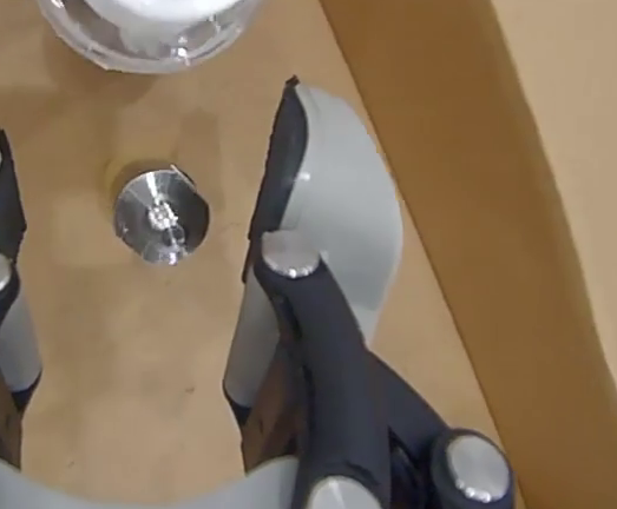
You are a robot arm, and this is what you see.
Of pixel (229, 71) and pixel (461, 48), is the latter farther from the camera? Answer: no
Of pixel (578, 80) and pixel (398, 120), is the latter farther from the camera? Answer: yes
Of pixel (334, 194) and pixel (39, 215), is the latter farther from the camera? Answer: yes
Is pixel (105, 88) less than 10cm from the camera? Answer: no
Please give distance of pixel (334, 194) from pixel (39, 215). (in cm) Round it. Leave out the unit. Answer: 11
